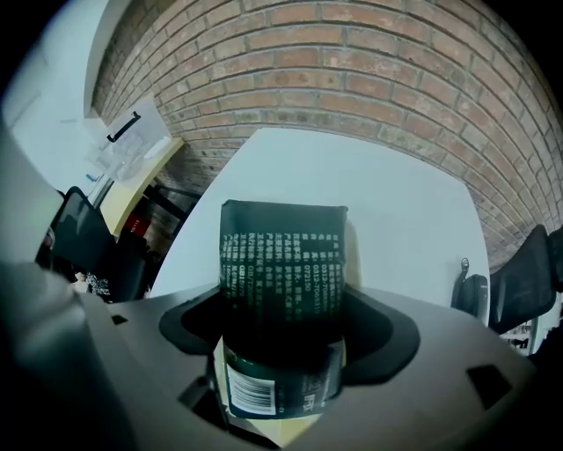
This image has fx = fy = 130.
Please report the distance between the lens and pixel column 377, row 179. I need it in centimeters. Estimated at 26.3 cm.
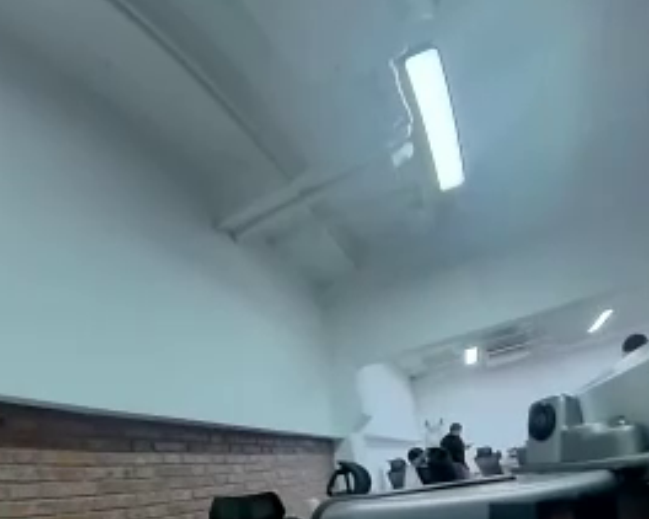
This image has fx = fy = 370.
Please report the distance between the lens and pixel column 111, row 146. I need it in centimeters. Estimated at 175.2 cm.
